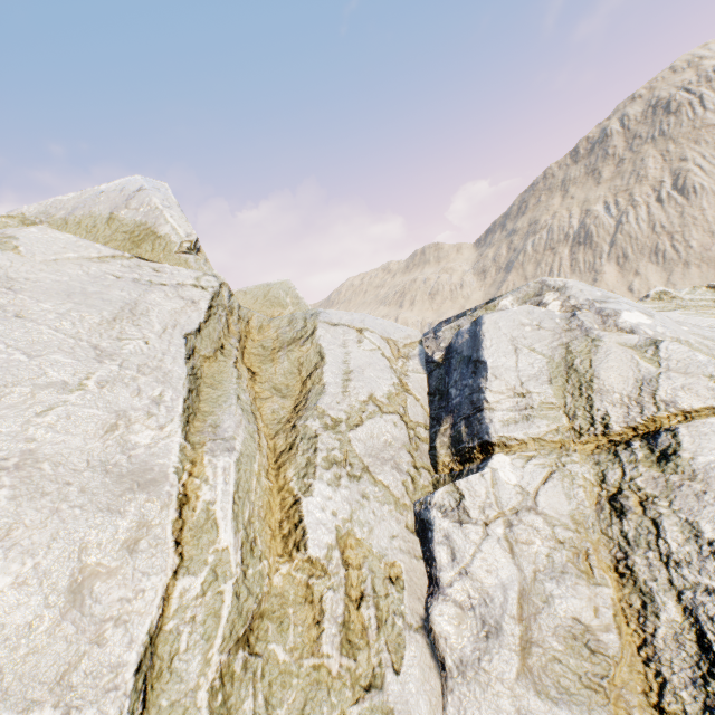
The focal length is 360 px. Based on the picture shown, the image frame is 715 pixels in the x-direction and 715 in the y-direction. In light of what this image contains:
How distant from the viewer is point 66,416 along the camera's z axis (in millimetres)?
4070

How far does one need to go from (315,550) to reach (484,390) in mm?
3876

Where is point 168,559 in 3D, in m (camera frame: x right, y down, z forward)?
(-1.93, 2.05, 3.64)

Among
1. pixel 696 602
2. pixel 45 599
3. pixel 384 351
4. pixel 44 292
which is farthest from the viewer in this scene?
pixel 384 351

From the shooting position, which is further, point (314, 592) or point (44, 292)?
point (44, 292)

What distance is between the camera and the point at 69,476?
3658 millimetres

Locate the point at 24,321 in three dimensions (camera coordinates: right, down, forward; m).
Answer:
(-4.35, -0.47, 4.67)

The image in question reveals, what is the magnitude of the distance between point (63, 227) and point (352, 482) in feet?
26.9

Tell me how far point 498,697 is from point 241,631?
9.57 ft

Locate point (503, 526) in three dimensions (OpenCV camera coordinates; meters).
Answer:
(2.05, 2.38, 5.03)

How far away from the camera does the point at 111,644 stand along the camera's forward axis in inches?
117

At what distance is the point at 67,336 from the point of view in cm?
482

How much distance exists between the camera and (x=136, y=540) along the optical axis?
3.56 metres

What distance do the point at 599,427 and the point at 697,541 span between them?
176 centimetres

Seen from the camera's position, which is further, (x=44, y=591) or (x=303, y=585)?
(x=303, y=585)

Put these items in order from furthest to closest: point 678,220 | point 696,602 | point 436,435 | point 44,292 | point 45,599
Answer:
1. point 678,220
2. point 436,435
3. point 44,292
4. point 696,602
5. point 45,599

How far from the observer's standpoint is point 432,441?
7332mm

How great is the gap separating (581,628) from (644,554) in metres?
1.19

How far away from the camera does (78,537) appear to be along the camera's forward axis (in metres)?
3.35

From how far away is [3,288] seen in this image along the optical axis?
16.0 ft

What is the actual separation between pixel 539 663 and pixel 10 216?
12223mm

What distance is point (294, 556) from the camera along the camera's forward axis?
4.68 meters
